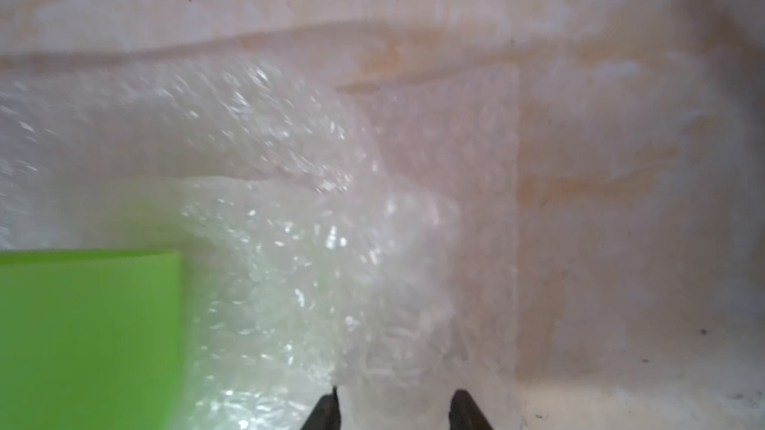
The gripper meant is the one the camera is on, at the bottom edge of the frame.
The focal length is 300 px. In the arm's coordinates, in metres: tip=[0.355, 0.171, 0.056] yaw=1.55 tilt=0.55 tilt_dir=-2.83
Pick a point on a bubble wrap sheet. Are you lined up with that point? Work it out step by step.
Bubble wrap sheet: pixel (218, 140)
Where the gripper would land: (409, 375)
Gap right in the image: about -0.094 m
Gap up in the image: about 0.101 m
Image right, in the arm's axes = (cos(yaw), sin(yaw)) = (cos(1.55), sin(1.55)) = (0.021, 1.000)
Image up, in the arm's axes = (-sin(yaw), cos(yaw)) = (-1.000, 0.021)
Move = gap right * image right + gap up * image up = -0.094 * (0.021, 1.000) + 0.101 * (-1.000, 0.021) = (-0.103, -0.092) m
Target = tip + move = (0.355, 0.171) + (-0.103, -0.092) = (0.252, 0.079) m
Length of the move = sqrt((-0.103)^2 + (-0.092)^2) = 0.138 m
Lined up (within 0.02 m)? 0.138 >= 0.02, so no
